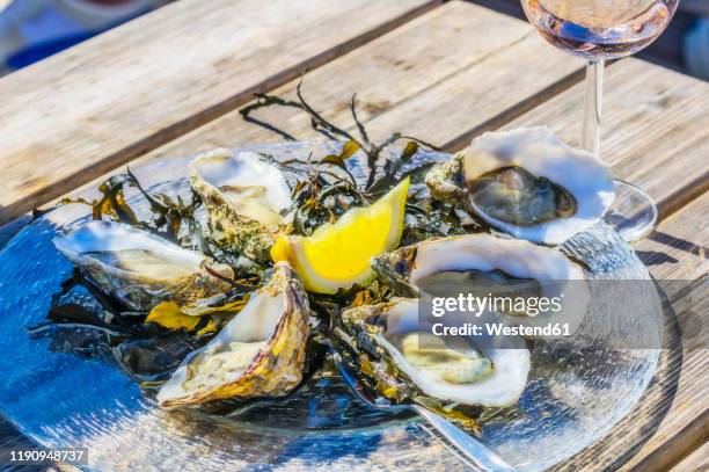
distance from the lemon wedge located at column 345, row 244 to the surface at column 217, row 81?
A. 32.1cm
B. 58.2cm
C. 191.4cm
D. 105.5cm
A
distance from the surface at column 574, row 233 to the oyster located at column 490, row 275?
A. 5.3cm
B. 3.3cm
A
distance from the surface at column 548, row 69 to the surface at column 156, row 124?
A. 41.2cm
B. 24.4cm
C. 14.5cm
B
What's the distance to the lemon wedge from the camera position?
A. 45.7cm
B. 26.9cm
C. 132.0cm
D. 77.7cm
D
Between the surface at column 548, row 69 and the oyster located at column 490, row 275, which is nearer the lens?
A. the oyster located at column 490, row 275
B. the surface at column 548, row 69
A
